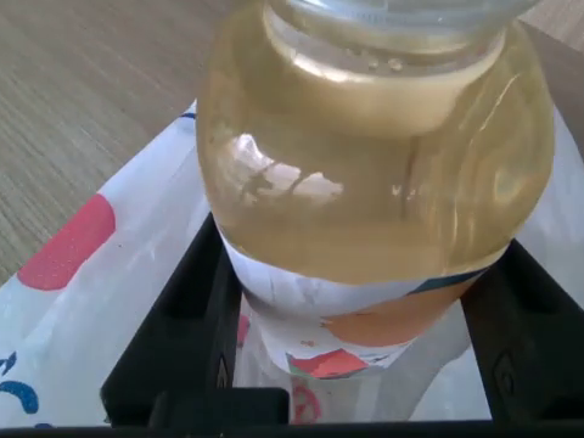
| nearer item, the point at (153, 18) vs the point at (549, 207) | the point at (549, 207) |
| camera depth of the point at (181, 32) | 293 millimeters |
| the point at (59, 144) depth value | 234 millimeters |
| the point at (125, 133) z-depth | 242 millimeters |
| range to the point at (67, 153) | 231 millimeters |
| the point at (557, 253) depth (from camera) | 217 millimeters |
